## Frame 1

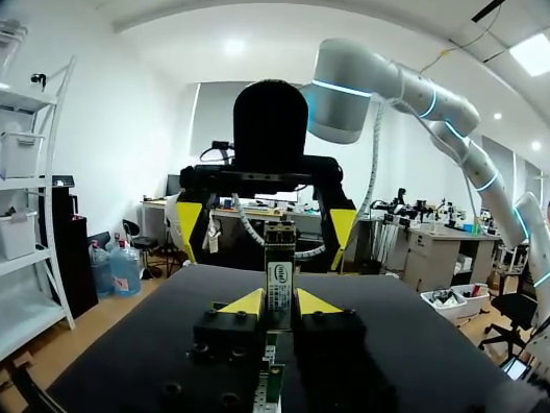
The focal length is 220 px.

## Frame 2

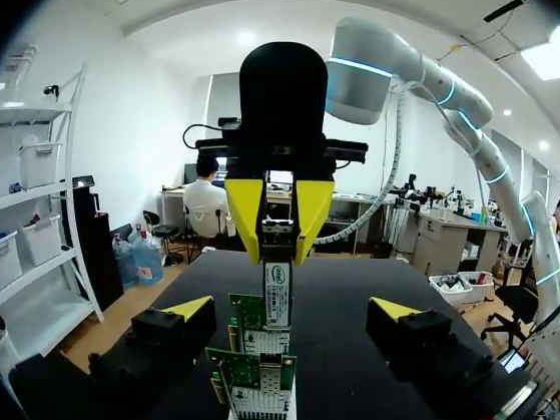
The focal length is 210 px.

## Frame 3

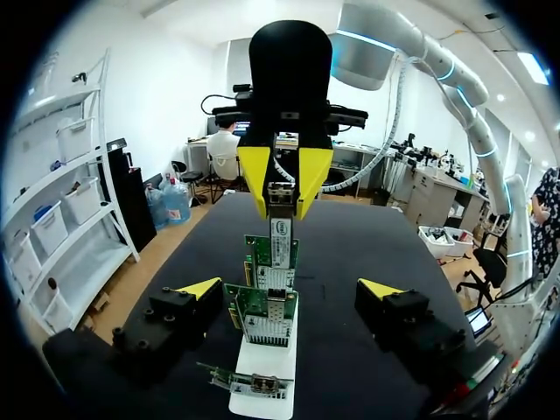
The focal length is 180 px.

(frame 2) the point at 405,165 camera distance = 2.721 m
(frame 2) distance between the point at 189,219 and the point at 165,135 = 1.382 m
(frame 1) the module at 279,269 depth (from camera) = 0.102 m
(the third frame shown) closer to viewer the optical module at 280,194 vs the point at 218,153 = the optical module at 280,194
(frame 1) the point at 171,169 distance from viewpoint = 3.109 m
